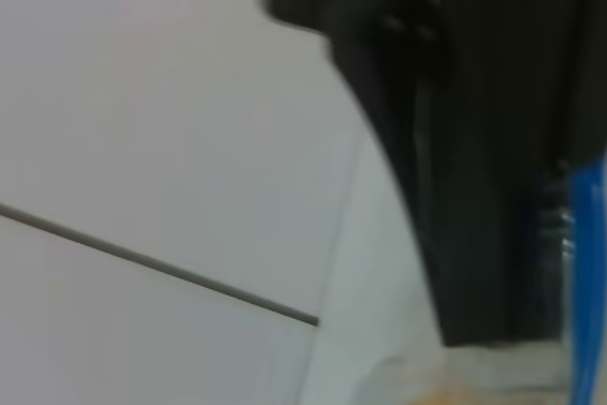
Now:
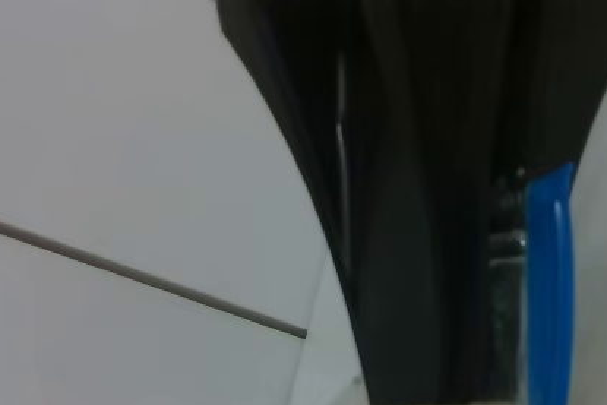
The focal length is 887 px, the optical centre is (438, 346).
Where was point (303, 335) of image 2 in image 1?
[315, 323]
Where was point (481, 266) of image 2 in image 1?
[534, 234]
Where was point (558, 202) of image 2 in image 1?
[593, 187]
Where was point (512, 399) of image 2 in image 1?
[558, 336]
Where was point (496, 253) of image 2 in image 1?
[544, 225]
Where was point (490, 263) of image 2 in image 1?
[539, 233]
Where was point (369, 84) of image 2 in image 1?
[445, 98]
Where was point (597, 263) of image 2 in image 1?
hidden
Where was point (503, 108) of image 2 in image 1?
[550, 117]
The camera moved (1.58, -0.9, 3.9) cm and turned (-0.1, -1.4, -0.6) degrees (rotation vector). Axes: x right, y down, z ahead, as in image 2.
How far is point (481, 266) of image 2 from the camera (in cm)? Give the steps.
Match in image 1: (534, 234)
Lens distortion: small
Without the rotation = (534, 234) rotated by (0.1, 1.4, 0.6) degrees = (557, 233)
Disparity in x = 557 - 481 = 76 px
Pixels from centre = 557 - 438 = 119 px
Depth = (focal length · move right - pixels from centre · move ahead) / disparity = (887 · 1.58 - 119 · 3.9) / 76 = (1401.46 - 464.1) / 76 = 937.36 / 76 = 12.3 cm
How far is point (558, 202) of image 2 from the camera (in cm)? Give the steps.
Match in image 1: (593, 187)
Lens distortion: small
Without the rotation = (593, 187) rotated by (0.1, 1.4, 0.6) degrees = (617, 186)
Disparity in x = 617 - 558 = 59 px
Pixels from centre = 617 - 438 = 179 px
Depth = (focal length · move right - pixels from centre · move ahead) / disparity = (887 · 1.58 - 179 · 3.9) / 59 = (1401.46 - 698.1) / 59 = 703.36 / 59 = 11.9 cm
